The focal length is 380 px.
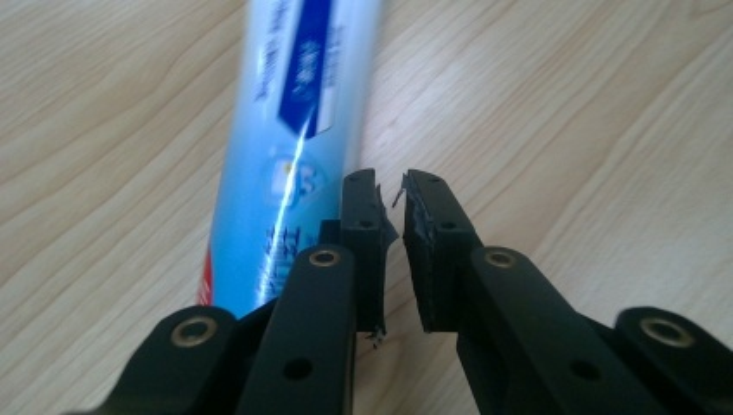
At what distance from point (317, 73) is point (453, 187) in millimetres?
62

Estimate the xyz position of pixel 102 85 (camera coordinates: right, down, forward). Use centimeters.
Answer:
(-9.7, -4.5, 13.7)

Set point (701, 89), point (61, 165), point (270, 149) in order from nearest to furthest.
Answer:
point (270, 149)
point (61, 165)
point (701, 89)

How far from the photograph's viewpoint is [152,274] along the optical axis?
12.2 cm

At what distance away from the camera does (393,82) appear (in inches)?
5.68

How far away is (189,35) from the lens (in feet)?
0.473

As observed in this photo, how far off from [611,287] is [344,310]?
0.111 metres

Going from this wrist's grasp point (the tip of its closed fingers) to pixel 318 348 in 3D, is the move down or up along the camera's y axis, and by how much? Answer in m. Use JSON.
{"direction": "down", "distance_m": 0.018}

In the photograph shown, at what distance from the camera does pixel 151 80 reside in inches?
5.46

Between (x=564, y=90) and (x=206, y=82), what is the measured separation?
0.455 feet

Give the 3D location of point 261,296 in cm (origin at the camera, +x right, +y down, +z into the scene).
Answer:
(-2.5, 2.1, 8.9)

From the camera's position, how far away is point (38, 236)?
122mm

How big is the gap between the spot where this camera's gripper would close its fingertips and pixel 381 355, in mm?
48

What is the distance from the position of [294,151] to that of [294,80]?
0.067 feet

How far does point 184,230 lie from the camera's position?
0.414 ft

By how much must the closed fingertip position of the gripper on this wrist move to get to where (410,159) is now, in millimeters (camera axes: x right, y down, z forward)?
(6, -19, 25)

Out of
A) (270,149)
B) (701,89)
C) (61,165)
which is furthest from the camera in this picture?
(701,89)

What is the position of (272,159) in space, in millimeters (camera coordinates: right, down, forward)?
(-26, -13, 103)

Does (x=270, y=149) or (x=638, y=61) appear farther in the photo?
(x=638, y=61)

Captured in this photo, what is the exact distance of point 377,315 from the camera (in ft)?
0.269

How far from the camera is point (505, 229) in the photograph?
13.2cm

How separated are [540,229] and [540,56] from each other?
0.072 m

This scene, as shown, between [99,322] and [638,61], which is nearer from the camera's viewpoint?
[99,322]

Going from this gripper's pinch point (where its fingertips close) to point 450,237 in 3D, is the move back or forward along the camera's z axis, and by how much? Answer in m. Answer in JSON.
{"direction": "back", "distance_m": 0.032}

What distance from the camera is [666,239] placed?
0.135 metres

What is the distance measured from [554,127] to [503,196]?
36 millimetres

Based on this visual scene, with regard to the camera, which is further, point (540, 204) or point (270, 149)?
point (540, 204)
